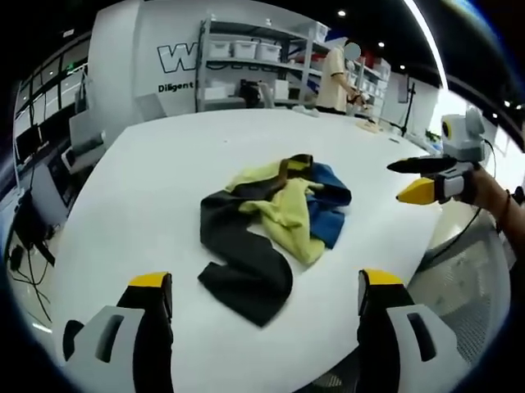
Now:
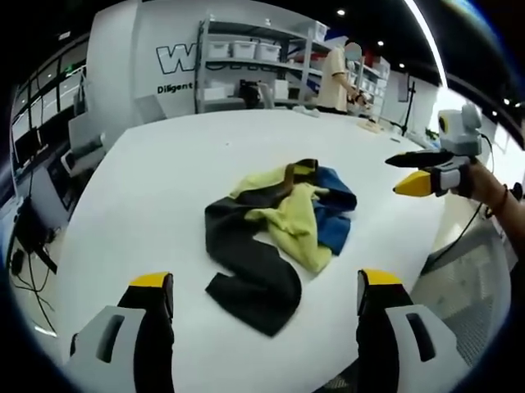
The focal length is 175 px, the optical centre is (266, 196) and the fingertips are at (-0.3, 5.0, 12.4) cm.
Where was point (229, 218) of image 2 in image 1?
[224, 209]
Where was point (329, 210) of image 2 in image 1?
[322, 203]
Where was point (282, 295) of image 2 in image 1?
[272, 285]
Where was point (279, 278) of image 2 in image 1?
[271, 269]
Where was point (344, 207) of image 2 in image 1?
[338, 201]
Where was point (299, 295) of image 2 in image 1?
[290, 286]
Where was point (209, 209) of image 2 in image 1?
[205, 201]
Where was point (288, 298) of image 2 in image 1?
[278, 288]
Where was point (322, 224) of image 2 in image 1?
[315, 217]
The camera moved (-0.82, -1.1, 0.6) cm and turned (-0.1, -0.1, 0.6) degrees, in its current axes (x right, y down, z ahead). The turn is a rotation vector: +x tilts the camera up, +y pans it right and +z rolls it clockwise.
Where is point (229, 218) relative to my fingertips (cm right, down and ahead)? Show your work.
Match in image 1: (224, 209)
Lens distortion: small
Without the rotation = (224, 209) rotated by (0.1, 0.1, -0.6) degrees = (224, 209)
Shift in y = 209 − 218 = -9 px, too small to triangulate
Estimated depth ≈ 23.6 cm
Right of the camera = (x − centre x) × depth / focal length = (229 − 266) × 23.6 / 175 = -5.0 cm
Down from the camera = (y − centre y) × depth / focal length = (218 − 196) × 23.6 / 175 = 3.0 cm
From the fingertips = (right, down, depth) − fingertips = (-5.0, 3.0, 23.6) − (-0.3, 5.0, 12.4) = (-4.7, -2.0, 11.2) cm
If I closed now, would that point be between the fingertips? no
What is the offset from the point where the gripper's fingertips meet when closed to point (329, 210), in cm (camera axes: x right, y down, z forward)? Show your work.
Match in image 1: (322, 203)
Lens distortion: small
Without the rotation = (322, 203) rotated by (0.1, 0.1, -0.6) degrees = (322, 202)
Shift in y = 202 − 210 = -8 px, too small to triangulate
Estimated depth ≈ 26.3 cm
Right of the camera ≈ 10.0 cm
Down from the camera ≈ 2.2 cm
From the fingertips = (right, down, depth) − fingertips = (10.0, 2.2, 26.3) − (-0.3, 5.0, 12.4) = (10.3, -2.8, 13.9) cm
If I closed now, would that point be between the fingertips? no
